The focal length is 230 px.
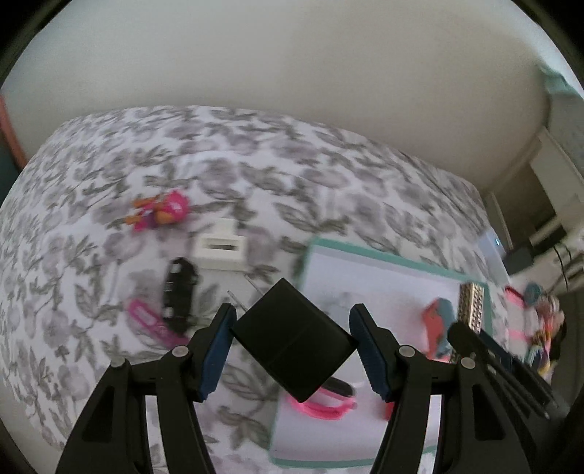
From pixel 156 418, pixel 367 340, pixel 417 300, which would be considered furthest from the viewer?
pixel 417 300

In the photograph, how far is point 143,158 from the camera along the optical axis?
292 millimetres

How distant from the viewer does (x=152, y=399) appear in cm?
15.7

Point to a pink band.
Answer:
(321, 408)

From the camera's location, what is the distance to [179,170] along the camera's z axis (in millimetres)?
286

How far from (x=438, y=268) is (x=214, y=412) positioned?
0.303 meters

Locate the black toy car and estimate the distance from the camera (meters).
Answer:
[179,288], 0.192 meters

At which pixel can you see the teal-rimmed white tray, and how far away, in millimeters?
(365, 252), 239 millimeters

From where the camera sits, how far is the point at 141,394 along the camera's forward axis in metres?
0.058

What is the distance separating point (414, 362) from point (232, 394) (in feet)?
0.590

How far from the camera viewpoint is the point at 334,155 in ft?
1.128

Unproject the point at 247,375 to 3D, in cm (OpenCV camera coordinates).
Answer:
(-4.2, 12.0, 19.0)

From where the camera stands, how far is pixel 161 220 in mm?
225

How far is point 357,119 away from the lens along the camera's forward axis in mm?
392

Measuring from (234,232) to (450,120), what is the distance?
0.489 meters

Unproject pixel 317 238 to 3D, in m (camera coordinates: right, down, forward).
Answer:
(0.027, -0.013, 0.232)

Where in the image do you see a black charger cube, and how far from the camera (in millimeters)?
(292, 339), 100 millimeters

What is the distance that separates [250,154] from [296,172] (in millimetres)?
77

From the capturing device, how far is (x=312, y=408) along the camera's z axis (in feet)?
0.565

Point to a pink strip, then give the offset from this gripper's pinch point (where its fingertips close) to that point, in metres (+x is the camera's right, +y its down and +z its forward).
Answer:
[146,317], offset (-0.150, 0.035, 0.060)

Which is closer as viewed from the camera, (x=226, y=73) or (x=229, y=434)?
(x=229, y=434)

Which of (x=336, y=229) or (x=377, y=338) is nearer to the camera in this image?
(x=377, y=338)
